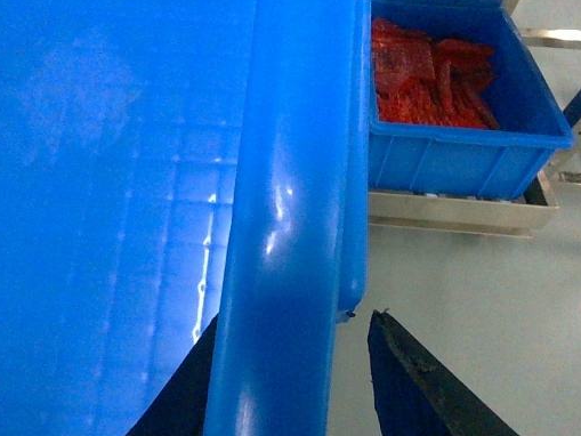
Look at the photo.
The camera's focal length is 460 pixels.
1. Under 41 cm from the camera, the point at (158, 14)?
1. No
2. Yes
2. Yes
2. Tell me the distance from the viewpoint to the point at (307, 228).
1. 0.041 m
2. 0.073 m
2. 0.073 m
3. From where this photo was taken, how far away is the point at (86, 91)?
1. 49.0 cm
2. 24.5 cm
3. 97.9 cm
2. 24.5 cm
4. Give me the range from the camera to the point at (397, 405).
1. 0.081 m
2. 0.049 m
1. 0.081 m
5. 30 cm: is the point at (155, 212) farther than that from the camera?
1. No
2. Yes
1. No
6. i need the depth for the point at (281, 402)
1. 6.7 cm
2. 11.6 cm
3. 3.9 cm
1. 6.7 cm
